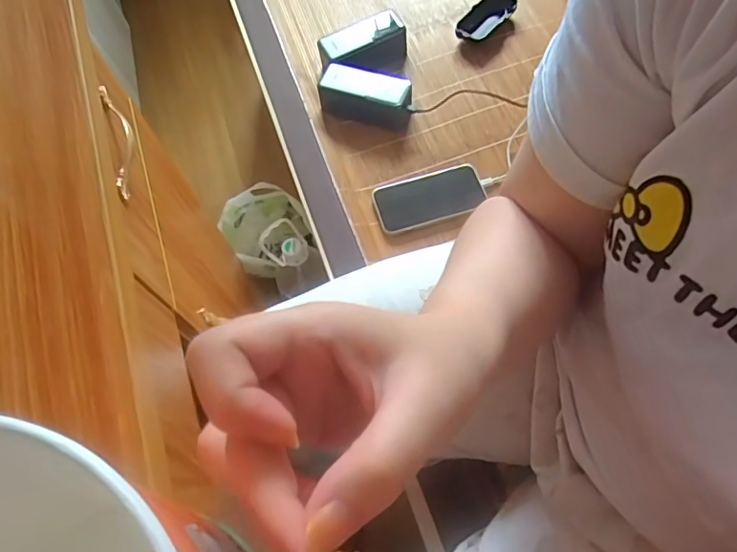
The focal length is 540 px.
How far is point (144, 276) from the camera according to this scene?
18.60 inches

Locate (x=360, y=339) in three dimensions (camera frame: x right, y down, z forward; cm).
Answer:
(-0.3, 2.3, 19.3)

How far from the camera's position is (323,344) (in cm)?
19.0

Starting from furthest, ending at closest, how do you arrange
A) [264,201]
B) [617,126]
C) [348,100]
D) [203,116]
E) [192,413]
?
[203,116] > [264,201] > [348,100] > [192,413] > [617,126]

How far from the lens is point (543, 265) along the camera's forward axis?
13.17 inches

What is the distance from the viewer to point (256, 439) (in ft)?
0.559

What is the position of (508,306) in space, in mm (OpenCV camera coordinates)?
(72, 16, 276)

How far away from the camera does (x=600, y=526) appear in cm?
40.5

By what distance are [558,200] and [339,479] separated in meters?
0.273

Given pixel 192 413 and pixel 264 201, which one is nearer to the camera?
pixel 192 413

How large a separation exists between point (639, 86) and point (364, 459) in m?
0.229

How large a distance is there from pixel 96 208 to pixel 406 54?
2.028 ft

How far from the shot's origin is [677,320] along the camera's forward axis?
288 millimetres

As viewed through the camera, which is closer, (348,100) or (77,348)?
(77,348)

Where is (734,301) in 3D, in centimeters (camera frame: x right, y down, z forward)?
(17.9, 1.2, 26.0)

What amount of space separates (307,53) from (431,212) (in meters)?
0.349

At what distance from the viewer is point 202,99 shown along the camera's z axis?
5.371 feet

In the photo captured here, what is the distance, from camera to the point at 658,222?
27.6 cm

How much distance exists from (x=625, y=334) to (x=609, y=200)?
8.2 cm

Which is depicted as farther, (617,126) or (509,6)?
(509,6)

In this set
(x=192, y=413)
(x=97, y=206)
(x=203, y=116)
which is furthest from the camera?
(x=203, y=116)

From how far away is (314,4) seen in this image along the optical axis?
0.898 metres

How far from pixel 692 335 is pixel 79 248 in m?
0.351
